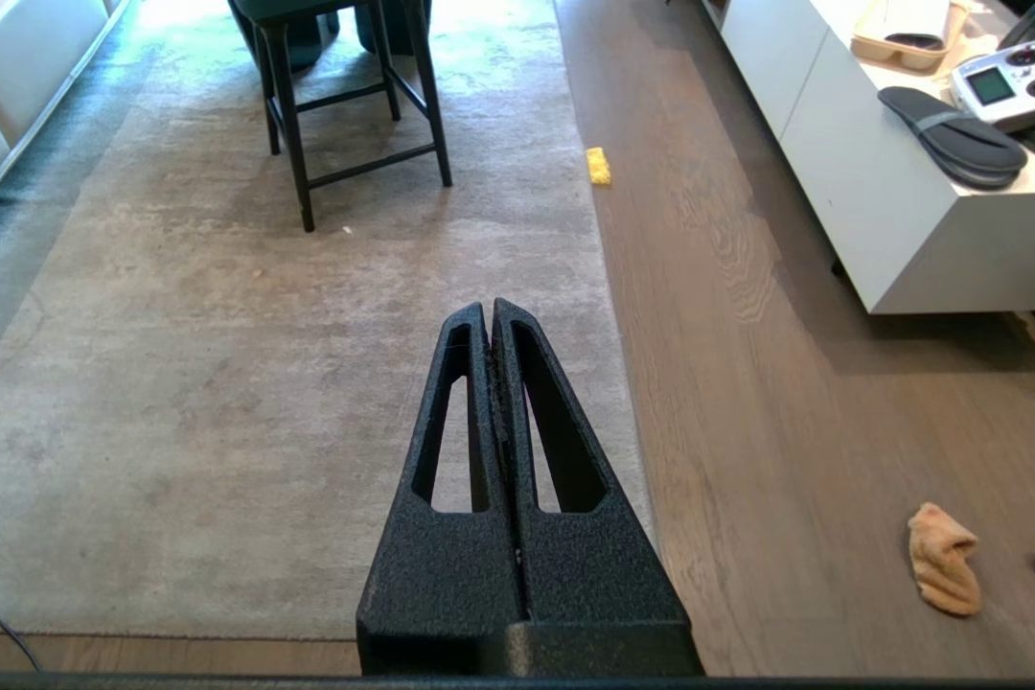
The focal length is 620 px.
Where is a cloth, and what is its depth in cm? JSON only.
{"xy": [942, 558], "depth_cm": 97.8}
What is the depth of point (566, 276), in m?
1.469
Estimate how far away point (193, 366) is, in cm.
136.5
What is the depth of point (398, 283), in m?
1.484
